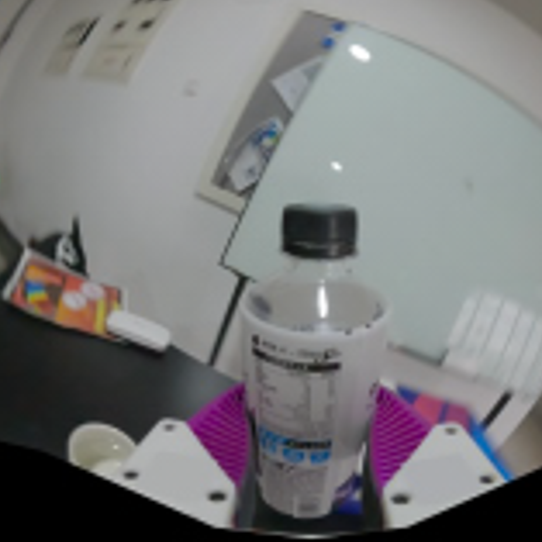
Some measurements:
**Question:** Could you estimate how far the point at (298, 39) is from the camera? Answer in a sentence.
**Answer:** The point at (298, 39) is at a depth of 40.8 inches.

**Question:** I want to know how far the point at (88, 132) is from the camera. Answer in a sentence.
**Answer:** From where the picture was taken, the point at (88, 132) is about 53.5 inches away.

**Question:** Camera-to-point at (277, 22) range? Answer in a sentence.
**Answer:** The distance between the lens and the point at (277, 22) is 41.3 inches.

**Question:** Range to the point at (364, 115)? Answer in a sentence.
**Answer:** The distance from the camera to the point at (364, 115) is 29.0 inches.

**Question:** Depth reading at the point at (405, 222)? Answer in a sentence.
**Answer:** From the lens, the point at (405, 222) is about 29.3 inches away.

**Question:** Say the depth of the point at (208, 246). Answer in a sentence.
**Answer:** The distance from the camera to the point at (208, 246) is 52.2 inches.

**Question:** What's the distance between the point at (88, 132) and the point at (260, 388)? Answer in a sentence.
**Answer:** The straight-line distance between the point at (88, 132) and the point at (260, 388) is 72.8 inches.

